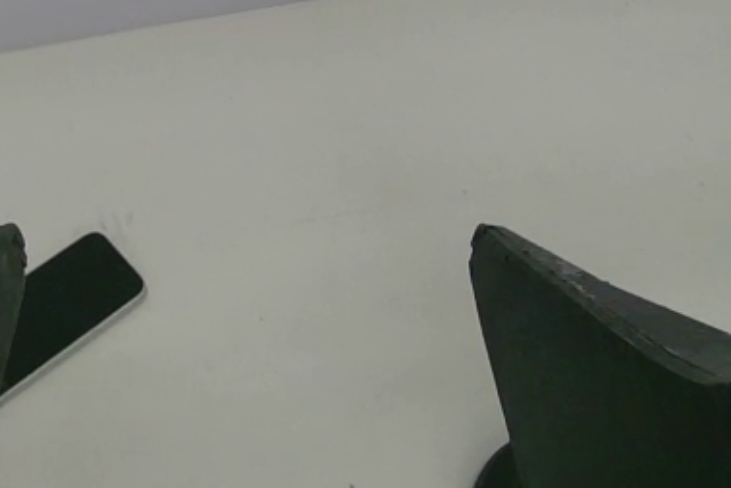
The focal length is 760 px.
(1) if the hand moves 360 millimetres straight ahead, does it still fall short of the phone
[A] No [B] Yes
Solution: [A] No
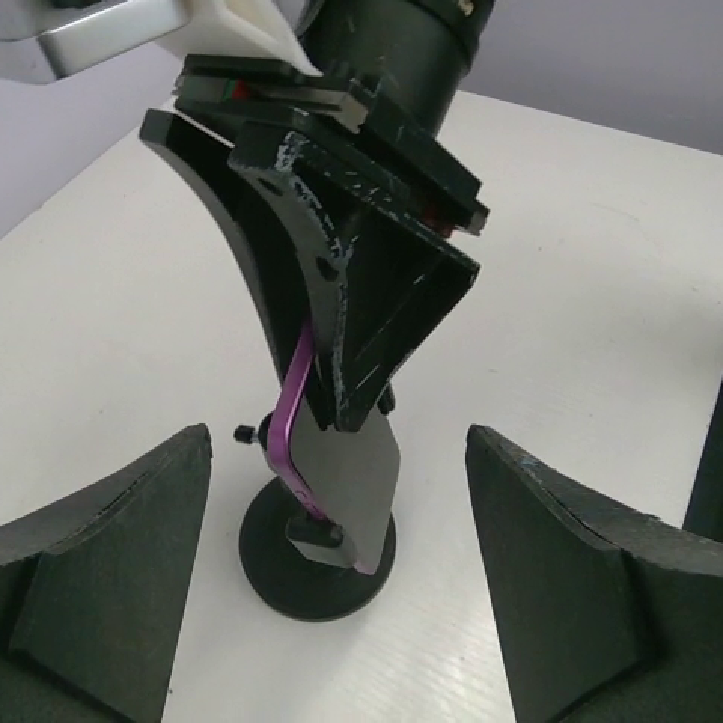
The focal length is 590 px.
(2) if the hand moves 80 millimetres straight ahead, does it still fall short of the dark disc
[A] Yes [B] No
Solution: [B] No
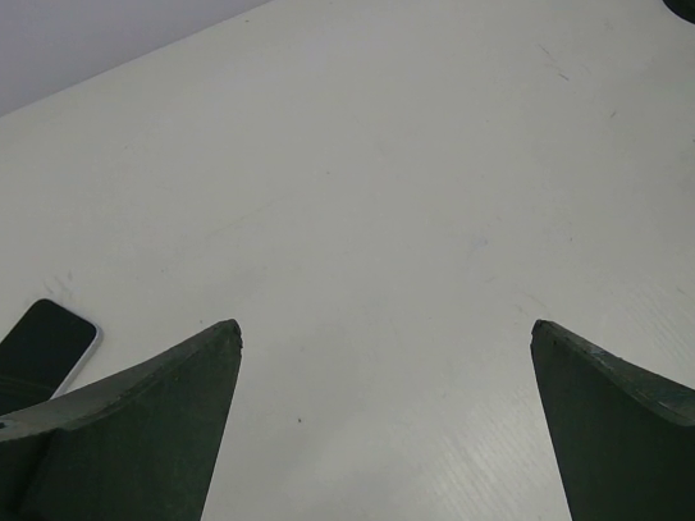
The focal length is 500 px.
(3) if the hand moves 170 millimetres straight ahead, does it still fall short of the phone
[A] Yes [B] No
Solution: [B] No
